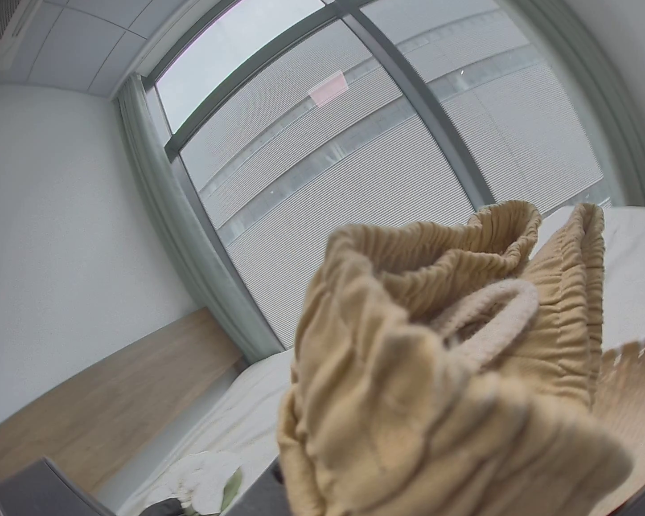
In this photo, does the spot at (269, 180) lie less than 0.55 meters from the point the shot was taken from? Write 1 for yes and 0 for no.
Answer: 0
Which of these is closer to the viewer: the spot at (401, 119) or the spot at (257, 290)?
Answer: spot at (401, 119)
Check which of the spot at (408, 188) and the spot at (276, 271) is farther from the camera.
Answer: spot at (276, 271)
